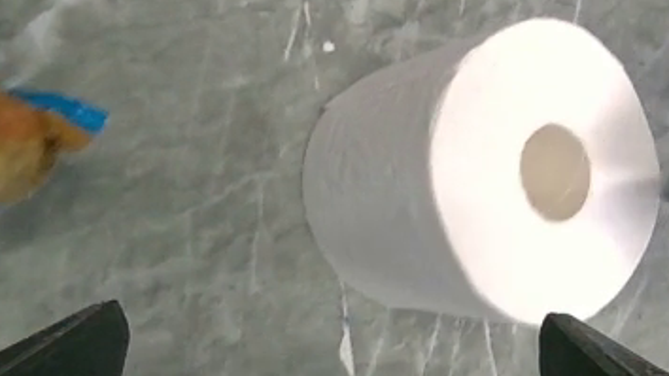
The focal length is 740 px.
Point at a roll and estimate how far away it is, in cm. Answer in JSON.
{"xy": [480, 176], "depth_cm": 24.9}
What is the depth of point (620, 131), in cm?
28.2
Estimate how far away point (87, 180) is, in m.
0.286
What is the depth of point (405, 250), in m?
0.268
